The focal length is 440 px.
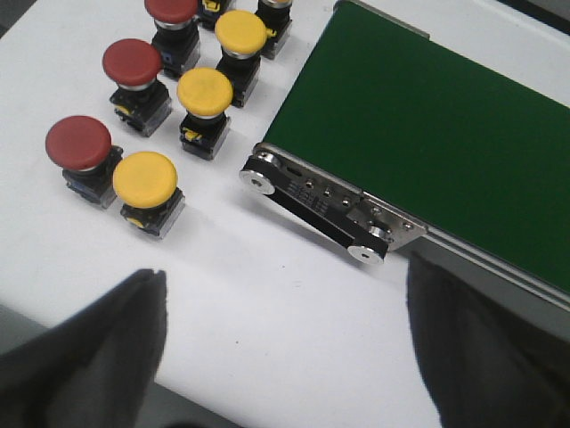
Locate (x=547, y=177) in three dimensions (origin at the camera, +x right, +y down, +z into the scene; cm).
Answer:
(19.4, -1.3, 33.0)

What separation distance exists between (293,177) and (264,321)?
0.110m

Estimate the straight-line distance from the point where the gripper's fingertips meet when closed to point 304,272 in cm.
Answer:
23.3

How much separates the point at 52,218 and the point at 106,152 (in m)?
0.090

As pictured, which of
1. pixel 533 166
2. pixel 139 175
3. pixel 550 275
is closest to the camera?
pixel 139 175

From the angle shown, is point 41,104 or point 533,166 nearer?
point 533,166

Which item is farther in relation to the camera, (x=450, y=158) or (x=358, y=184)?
(x=450, y=158)

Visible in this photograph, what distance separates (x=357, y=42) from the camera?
0.348m

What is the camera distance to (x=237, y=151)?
378mm

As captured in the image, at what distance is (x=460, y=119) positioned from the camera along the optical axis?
337mm

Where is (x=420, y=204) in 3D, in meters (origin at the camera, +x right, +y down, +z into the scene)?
(0.094, 0.006, 0.305)

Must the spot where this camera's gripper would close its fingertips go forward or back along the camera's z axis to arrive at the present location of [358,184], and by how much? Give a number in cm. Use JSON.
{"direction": "forward", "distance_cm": 18.6}

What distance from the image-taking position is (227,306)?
1.080 ft

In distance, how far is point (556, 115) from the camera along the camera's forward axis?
1.155 feet

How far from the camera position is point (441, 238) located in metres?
0.305

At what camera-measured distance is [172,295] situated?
326 mm

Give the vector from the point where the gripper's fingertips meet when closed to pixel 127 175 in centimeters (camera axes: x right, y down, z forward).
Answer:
(-9.8, -4.6, 15.9)

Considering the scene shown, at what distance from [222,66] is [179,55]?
37mm

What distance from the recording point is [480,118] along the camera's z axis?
34.0 cm

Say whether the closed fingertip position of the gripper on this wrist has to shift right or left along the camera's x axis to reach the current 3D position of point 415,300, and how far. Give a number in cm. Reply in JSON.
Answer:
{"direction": "right", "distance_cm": 3.4}

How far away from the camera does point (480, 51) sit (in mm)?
460

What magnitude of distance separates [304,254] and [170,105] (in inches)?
6.62

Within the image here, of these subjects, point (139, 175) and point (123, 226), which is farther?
point (123, 226)

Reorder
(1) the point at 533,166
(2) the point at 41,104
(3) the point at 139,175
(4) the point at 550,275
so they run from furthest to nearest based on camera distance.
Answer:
1. (2) the point at 41,104
2. (1) the point at 533,166
3. (4) the point at 550,275
4. (3) the point at 139,175

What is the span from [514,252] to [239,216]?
203mm

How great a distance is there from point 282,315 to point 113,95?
0.688 ft

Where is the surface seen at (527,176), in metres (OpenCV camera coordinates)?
(0.179, -0.014, 0.327)
